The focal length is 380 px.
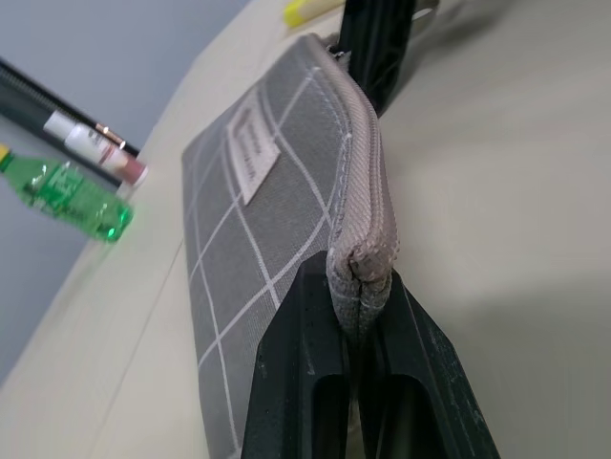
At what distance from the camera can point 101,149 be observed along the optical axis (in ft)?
1.83

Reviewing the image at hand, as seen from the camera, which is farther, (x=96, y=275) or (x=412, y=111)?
(x=96, y=275)

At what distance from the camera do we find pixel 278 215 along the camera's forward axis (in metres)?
0.14

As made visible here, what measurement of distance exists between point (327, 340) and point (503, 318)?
64mm

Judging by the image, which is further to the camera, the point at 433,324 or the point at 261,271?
the point at 261,271

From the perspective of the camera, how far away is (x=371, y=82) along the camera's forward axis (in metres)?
0.18

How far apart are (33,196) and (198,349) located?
374mm

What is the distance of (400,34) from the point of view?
17.6cm

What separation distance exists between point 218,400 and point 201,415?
0.02 metres

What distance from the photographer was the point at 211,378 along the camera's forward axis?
0.17 metres

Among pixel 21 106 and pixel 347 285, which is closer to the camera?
pixel 347 285

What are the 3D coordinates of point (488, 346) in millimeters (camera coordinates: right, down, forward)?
(49, 31, 101)

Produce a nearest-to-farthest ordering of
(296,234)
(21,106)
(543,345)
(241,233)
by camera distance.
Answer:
(543,345), (296,234), (241,233), (21,106)

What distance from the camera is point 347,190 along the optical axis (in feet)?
0.25

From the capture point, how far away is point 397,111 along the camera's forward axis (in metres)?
0.18

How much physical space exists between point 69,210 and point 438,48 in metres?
0.46

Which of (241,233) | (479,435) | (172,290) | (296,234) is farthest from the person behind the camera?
(172,290)

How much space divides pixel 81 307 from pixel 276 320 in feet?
1.53

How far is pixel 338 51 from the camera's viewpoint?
19.0 centimetres

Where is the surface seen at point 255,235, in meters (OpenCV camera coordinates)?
(-0.021, 0.002, 0.154)

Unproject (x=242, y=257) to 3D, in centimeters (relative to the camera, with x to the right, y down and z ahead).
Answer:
(-2.7, 1.2, 16.1)

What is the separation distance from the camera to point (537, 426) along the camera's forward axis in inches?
3.34

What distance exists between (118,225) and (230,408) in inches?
16.62
